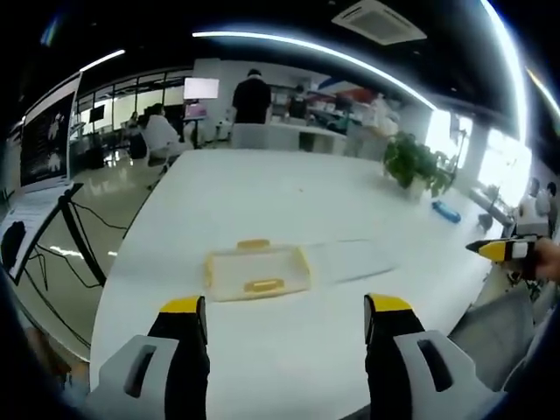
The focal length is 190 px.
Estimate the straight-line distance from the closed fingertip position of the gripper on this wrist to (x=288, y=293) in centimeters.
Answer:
17.5

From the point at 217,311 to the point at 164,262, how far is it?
5.84 inches

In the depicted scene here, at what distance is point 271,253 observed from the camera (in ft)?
1.164

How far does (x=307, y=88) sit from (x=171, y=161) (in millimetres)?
3976

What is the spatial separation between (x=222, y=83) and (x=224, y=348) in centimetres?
458.6

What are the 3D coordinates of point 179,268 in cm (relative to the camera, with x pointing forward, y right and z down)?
(28.4, -18.9, 10.1)

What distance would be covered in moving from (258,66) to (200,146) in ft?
8.028

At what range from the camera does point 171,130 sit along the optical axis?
65.07 inches

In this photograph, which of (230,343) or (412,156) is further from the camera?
(412,156)

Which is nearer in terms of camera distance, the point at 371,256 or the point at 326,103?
the point at 371,256

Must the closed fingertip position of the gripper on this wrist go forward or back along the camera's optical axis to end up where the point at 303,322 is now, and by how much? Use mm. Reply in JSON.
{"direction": "forward", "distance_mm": 111}

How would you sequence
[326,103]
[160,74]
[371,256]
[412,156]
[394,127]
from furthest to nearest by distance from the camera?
[326,103], [160,74], [394,127], [412,156], [371,256]

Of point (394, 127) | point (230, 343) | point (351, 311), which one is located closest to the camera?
point (230, 343)

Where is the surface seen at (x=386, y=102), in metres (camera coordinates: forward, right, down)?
(1.370, 0.969, -1.046)

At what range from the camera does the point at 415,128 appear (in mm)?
4180

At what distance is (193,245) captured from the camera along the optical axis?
0.339 metres

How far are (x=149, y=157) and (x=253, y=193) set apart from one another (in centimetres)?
179.7

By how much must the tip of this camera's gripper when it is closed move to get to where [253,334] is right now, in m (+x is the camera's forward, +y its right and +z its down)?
(0.085, -0.041, 0.116)

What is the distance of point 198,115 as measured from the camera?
2213mm

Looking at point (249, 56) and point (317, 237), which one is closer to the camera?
point (317, 237)

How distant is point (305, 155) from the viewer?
1.129m

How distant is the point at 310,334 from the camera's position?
0.218 meters

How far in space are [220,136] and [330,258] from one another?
2.836 m

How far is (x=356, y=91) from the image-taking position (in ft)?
14.054

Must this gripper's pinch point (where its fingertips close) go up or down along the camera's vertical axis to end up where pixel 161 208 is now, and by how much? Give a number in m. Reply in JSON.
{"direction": "up", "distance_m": 0.059}

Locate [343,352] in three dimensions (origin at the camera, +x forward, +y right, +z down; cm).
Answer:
(19.3, 8.0, 19.3)

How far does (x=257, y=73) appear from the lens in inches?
74.42
